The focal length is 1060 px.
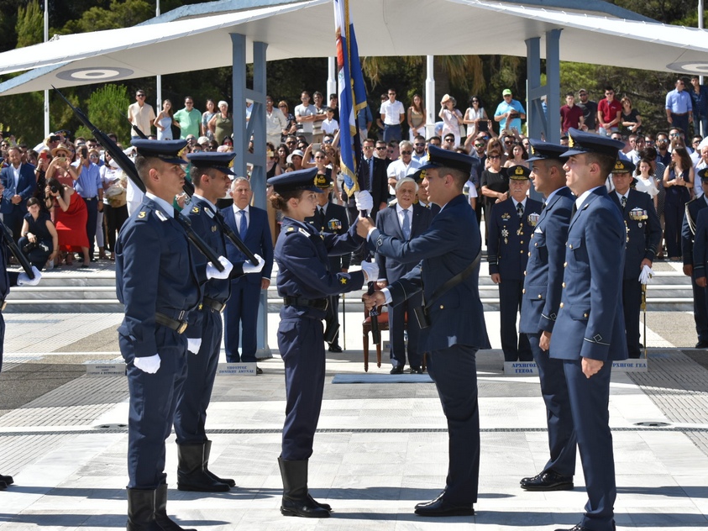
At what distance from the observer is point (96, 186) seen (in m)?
19.8

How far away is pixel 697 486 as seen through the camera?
6866 mm

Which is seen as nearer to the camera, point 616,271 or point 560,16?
point 616,271

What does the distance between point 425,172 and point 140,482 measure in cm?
255

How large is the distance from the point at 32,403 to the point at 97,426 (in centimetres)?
150

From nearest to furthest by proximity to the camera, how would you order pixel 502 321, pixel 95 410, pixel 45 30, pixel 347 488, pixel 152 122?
pixel 347 488
pixel 95 410
pixel 502 321
pixel 152 122
pixel 45 30

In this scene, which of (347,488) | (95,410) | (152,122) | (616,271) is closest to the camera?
(616,271)

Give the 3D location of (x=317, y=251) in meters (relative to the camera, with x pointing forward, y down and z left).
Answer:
(6.73, -0.09, 0.23)

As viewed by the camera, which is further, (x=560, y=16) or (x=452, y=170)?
(x=560, y=16)

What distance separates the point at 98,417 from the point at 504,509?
4240 millimetres

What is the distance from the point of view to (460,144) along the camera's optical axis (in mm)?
21897

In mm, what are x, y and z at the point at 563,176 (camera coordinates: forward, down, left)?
(7246, -603, -1428)

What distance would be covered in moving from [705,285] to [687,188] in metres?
6.67

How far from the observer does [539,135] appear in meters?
11.8

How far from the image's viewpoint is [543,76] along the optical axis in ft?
123

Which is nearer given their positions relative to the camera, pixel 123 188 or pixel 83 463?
pixel 83 463

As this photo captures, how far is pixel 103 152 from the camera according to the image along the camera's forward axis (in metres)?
22.1

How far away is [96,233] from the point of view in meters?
20.7

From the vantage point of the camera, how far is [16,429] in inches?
352

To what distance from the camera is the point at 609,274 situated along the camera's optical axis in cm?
572

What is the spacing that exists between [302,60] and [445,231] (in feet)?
119

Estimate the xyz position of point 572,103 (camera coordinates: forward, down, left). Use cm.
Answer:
(2200, -334, -451)

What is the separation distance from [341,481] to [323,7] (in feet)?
17.0
